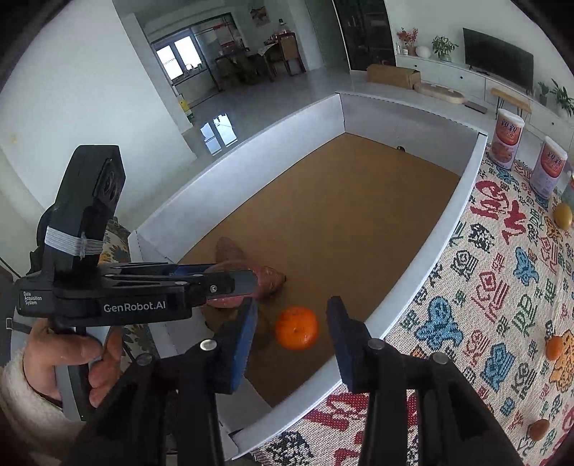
Quick sanity check: point column 345, row 76 more than 140 centimetres out from the camera?
Yes.
Which one is farther, camera-wise: point column 352, row 340 or point column 241, row 124?
Point column 241, row 124.
Give me the depth of point column 256, row 109.
233.2 centimetres.
Estimate how far from the lens point column 136, row 287 is.
8.4 centimetres.
I need to know which of point column 321, row 141 and point column 172, row 366 is farther from the camera.
Point column 321, row 141.
